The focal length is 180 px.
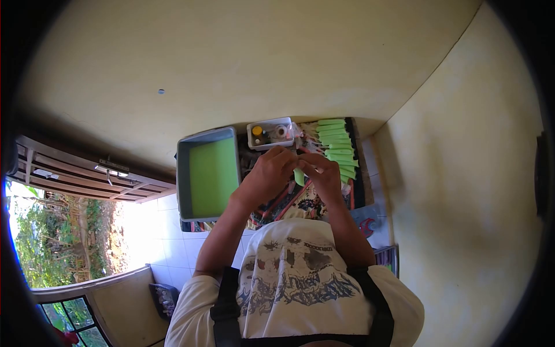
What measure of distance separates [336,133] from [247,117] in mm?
437

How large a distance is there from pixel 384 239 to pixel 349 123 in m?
0.91

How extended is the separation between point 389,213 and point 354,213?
26.2cm

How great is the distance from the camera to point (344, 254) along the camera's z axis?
405mm

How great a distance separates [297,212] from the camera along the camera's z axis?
787 mm

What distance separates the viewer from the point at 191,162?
82.7cm

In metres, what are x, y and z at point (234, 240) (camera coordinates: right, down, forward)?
(-0.096, 0.143, 0.364)

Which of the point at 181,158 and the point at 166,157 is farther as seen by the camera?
the point at 166,157

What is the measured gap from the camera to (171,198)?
5.630 feet

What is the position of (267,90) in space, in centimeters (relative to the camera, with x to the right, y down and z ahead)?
(-5.2, -40.3, 78.0)

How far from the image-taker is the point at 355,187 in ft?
2.57

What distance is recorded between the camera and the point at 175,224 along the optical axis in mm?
1586

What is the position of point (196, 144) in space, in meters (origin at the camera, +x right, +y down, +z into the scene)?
(-0.420, -0.159, 0.831)

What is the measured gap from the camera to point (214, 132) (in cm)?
76.3

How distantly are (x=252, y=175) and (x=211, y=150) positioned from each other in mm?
580

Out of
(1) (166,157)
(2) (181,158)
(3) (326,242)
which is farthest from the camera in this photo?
(1) (166,157)

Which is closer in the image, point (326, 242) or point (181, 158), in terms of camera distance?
point (326, 242)

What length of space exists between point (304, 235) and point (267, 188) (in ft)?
0.64

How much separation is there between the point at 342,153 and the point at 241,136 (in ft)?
1.67

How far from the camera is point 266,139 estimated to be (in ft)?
2.65

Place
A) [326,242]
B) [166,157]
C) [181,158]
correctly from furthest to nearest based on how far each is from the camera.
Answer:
[166,157] > [181,158] > [326,242]

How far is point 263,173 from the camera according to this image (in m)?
0.33
